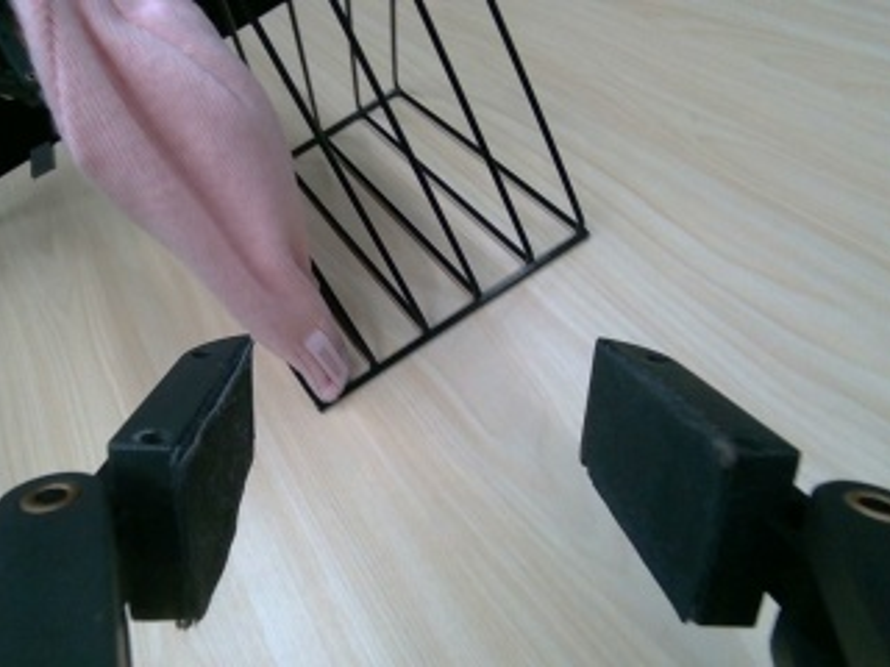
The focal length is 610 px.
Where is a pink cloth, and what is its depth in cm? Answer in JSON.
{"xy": [159, 104], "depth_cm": 20.0}
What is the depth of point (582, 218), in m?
0.301
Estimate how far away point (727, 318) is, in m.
0.260
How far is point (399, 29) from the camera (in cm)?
47.0
